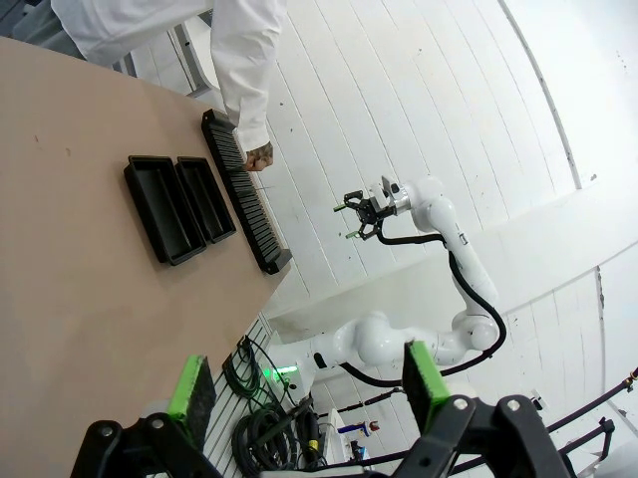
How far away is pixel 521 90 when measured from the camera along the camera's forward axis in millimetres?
1909

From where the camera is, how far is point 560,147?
1.933 m

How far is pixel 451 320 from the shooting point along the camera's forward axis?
213.9cm

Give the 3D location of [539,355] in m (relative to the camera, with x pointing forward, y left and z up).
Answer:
(2.167, -1.604, -0.807)

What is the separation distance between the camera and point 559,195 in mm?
1993

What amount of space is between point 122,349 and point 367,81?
80.41 inches

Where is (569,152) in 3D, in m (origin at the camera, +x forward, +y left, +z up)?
(1.910, -1.660, 0.595)

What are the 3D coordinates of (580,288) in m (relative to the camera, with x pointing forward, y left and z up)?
(2.050, -1.856, -0.318)

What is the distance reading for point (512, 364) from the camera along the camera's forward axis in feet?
7.228

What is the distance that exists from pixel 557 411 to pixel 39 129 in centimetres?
337.6

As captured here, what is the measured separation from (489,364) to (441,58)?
2.068 meters

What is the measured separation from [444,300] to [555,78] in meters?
1.666

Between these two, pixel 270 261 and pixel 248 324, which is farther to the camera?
pixel 270 261

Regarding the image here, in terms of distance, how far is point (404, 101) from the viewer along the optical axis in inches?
79.35

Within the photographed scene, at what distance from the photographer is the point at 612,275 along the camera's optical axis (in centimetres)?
199.7

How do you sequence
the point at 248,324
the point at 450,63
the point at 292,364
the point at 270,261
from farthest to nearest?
1. the point at 450,63
2. the point at 292,364
3. the point at 270,261
4. the point at 248,324

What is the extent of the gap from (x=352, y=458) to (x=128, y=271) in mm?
1135

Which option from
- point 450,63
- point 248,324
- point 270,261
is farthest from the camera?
point 450,63

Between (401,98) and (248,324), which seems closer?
(248,324)

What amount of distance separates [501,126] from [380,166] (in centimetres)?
84.0

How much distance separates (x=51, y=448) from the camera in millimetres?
231

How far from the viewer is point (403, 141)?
205.4cm
